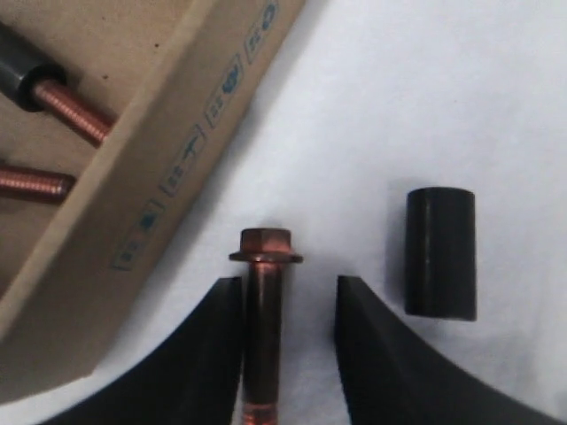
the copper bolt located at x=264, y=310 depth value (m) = 0.11
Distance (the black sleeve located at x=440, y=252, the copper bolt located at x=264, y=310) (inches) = 2
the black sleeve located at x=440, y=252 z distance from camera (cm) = 12
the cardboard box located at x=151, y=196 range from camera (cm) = 11
